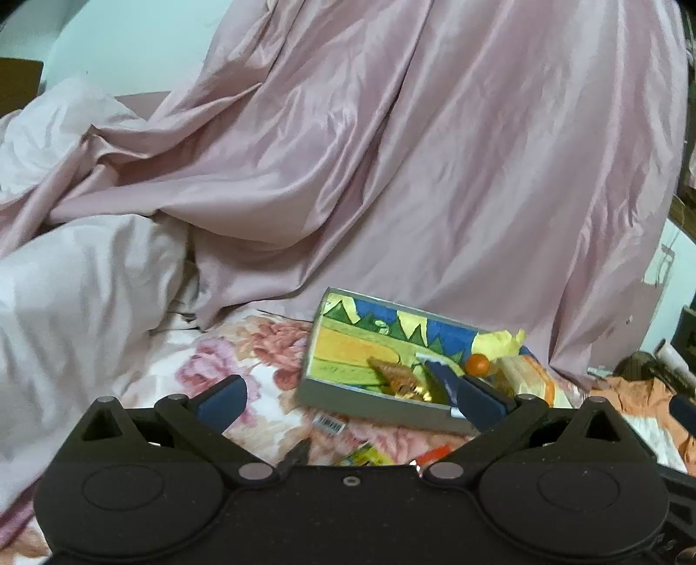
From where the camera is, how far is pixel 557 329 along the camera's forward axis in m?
0.683

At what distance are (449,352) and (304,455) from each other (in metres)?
0.289

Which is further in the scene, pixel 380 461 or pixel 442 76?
pixel 442 76

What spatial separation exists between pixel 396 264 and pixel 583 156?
0.465 meters

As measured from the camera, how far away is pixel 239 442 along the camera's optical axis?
1.008 feet

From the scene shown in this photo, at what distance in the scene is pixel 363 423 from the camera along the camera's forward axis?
0.341 metres

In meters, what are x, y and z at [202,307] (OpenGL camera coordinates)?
(-0.208, -0.010, -0.421)

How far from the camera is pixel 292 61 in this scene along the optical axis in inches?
15.98

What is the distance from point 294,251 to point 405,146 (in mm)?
249

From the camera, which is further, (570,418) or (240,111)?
(240,111)

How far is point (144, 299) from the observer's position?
304 mm

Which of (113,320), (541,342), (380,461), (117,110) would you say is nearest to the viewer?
(113,320)

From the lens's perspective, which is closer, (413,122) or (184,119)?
(184,119)

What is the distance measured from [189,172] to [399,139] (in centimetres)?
33.3

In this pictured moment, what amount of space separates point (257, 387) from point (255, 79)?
17.05 inches

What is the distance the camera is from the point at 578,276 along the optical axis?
645 millimetres

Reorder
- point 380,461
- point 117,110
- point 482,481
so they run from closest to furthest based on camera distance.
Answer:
point 482,481 < point 380,461 < point 117,110

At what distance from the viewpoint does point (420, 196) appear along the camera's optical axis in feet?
1.935

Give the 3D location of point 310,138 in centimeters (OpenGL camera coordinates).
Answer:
(-6.4, 25.0, -45.6)

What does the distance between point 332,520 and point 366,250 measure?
1.897 feet

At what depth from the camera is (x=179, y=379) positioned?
13.25 inches

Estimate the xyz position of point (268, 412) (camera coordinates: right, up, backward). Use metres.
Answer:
(-0.093, -0.125, -0.340)

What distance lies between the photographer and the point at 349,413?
0.301 metres
